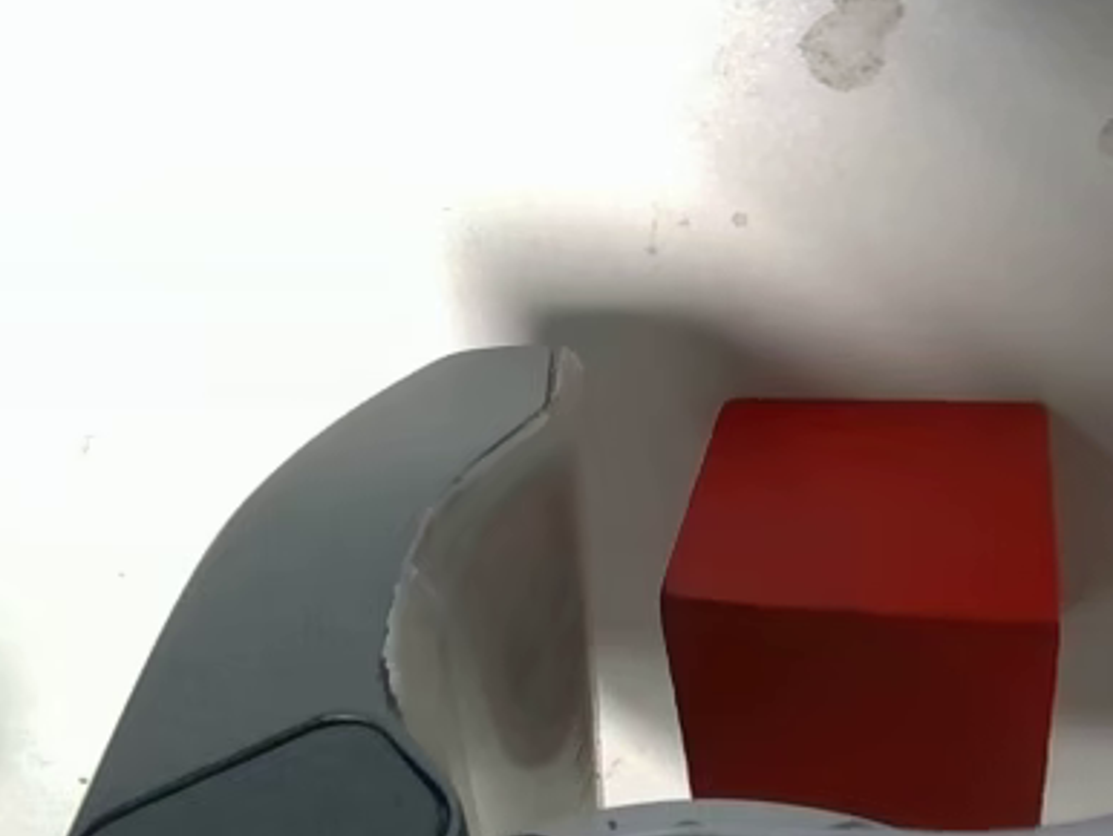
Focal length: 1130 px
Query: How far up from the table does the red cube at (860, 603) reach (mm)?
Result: About 44 mm.
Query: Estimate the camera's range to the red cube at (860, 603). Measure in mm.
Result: About 114 mm.
